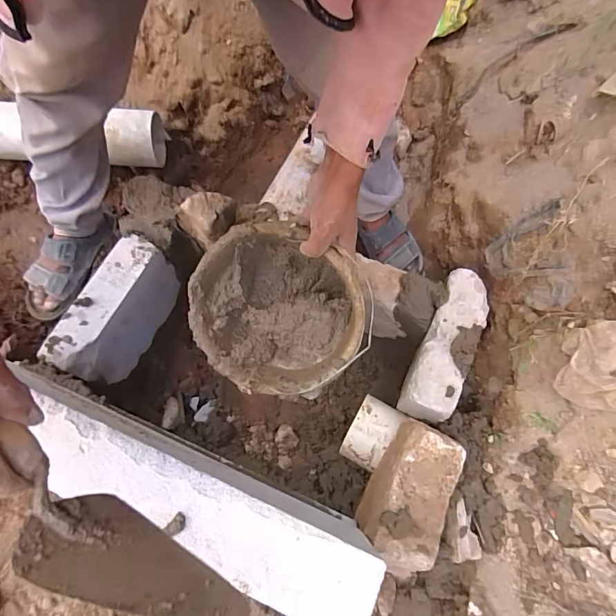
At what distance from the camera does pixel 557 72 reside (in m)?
0.696

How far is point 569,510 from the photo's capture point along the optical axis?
1.873 ft

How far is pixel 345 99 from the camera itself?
390 millimetres

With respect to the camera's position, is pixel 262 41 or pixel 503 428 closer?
pixel 503 428

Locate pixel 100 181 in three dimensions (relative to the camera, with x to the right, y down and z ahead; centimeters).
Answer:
(-39.5, -24.0, 77.3)

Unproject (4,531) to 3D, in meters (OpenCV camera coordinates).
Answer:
(-0.393, 0.290, 0.527)

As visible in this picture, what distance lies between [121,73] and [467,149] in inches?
24.83

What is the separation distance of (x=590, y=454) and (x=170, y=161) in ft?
3.299

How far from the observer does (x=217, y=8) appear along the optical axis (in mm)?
875

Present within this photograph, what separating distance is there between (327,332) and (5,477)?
0.396m

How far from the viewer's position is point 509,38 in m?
0.812

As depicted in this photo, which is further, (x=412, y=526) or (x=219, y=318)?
(x=219, y=318)

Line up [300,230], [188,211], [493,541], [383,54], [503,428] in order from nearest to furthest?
[383,54]
[300,230]
[493,541]
[503,428]
[188,211]

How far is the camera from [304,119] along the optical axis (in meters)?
0.982

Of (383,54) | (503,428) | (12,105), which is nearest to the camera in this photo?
(383,54)

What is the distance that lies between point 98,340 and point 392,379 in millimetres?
573

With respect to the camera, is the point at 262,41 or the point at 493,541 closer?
the point at 493,541

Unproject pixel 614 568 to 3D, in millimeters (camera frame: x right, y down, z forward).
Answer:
(398, 338, 527)

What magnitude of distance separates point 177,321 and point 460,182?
0.671 meters

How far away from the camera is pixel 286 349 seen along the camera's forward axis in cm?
61.2

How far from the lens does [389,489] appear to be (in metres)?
0.536

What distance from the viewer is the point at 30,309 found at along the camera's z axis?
82.4cm

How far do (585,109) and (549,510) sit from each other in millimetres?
624
